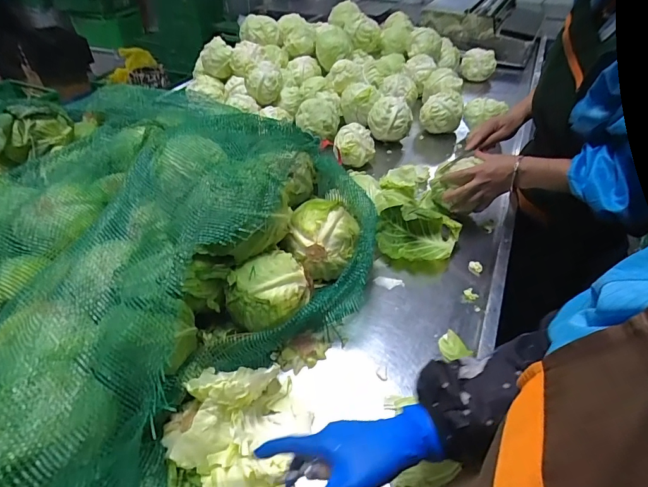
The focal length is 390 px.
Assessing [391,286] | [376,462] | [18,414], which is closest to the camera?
[376,462]

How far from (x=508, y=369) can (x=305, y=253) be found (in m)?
0.349

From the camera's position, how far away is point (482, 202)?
0.775 m

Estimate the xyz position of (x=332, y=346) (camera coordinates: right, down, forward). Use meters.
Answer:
(0.013, 0.163, 0.612)

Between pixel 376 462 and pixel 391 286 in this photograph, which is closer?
pixel 376 462

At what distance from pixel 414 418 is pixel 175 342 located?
0.321 meters

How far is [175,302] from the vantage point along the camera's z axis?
549mm

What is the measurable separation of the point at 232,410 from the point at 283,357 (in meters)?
0.123

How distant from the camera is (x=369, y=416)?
1.744ft

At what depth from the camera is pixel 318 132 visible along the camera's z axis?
3.627 feet

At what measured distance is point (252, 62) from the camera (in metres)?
1.215

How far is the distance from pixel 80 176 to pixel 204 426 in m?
0.584

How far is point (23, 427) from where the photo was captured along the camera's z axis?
39.1 centimetres

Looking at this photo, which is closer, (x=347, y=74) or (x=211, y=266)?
(x=211, y=266)

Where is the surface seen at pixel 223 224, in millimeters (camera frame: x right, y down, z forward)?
(-129, -25, 501)

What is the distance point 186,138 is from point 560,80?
677mm

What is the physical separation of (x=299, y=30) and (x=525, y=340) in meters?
1.311

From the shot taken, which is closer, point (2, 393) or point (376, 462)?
point (376, 462)

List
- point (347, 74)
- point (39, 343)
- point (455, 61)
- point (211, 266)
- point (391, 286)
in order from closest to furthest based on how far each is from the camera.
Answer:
point (39, 343)
point (211, 266)
point (391, 286)
point (347, 74)
point (455, 61)

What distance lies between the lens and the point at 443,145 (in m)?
1.150

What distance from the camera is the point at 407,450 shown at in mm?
349

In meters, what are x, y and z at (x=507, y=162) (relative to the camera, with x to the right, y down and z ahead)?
(0.345, -0.151, 0.730)

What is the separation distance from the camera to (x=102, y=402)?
43.2 cm
